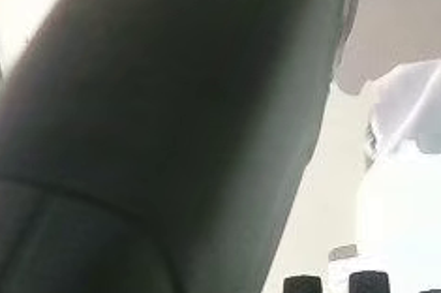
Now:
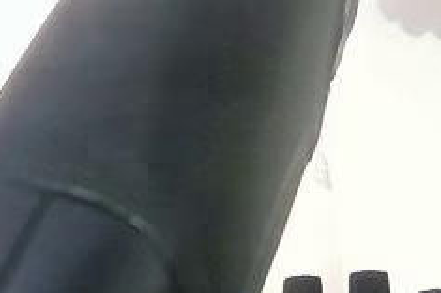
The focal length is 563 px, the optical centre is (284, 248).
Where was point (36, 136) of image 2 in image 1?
on the gripper
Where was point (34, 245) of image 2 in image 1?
on the gripper
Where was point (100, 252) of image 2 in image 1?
on the gripper
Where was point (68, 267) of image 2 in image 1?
on the gripper
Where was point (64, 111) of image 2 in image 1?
on the gripper
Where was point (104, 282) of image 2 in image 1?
on the gripper
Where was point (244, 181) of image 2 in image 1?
on the gripper
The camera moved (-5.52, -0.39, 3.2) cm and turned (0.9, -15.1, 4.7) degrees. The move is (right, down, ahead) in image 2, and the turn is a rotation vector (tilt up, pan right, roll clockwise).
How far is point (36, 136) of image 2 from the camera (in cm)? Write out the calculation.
Match in image 1: it moves with the camera, so can't triangulate
Depth by eye ~ 5.0 cm
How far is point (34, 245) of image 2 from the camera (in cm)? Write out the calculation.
Match in image 1: it moves with the camera, so can't triangulate
Depth by eye ~ 4.7 cm
